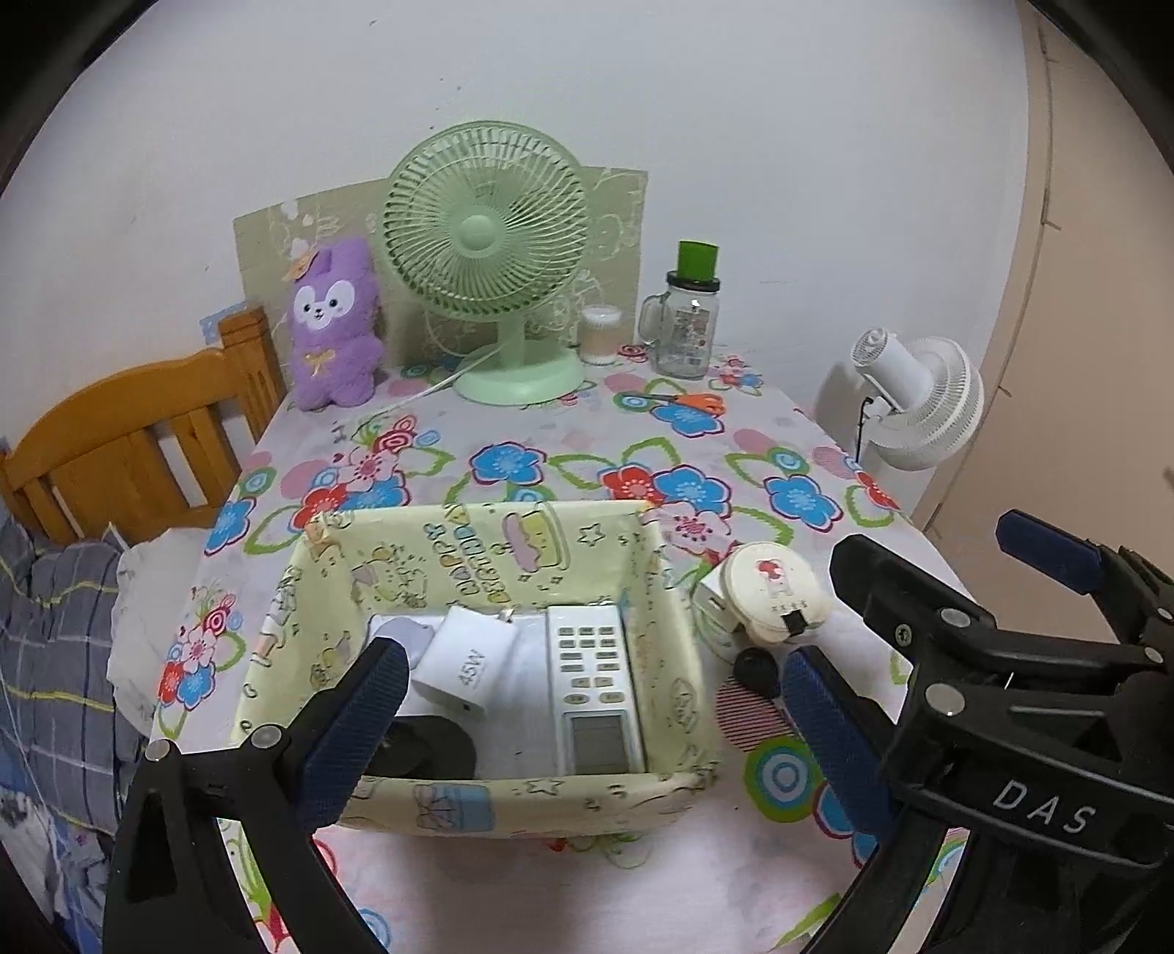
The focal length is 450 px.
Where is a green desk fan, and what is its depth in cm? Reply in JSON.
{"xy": [489, 271], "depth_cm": 37.4}
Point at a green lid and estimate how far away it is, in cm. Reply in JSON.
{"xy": [697, 260], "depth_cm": 48.8}
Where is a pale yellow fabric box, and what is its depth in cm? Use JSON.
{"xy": [513, 534], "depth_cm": 24.2}
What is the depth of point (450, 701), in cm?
22.6
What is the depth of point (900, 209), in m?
0.577
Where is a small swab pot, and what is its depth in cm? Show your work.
Location: (599, 335)
Edge pixels: (577, 334), (624, 334)
Apparent size = 624 - 577 = 47 px
True size ≈ 6.5 cm
Depth = focal length × true size / apparent size = 450 × 6.5 / 47 = 62.2 cm
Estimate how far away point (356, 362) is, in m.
0.485
